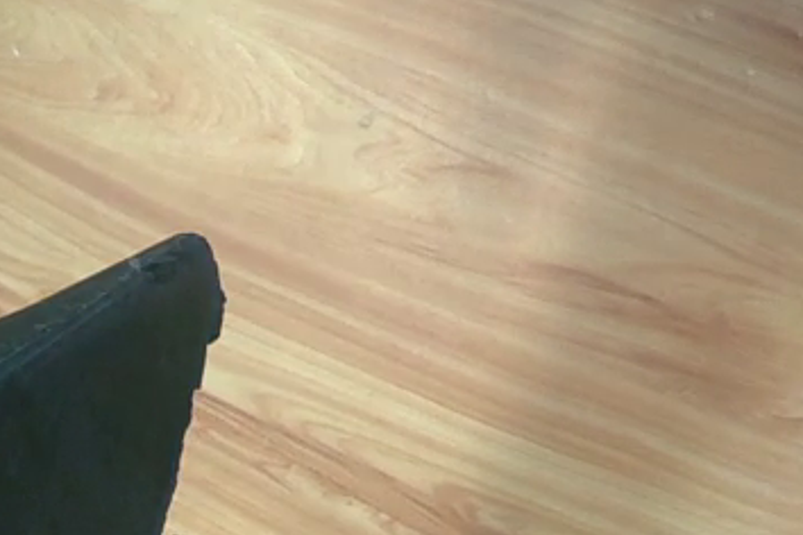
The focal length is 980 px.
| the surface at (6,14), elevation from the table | 0.0 cm. |
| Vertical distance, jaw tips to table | 16.0 cm. |
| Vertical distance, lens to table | 30.0 cm. |
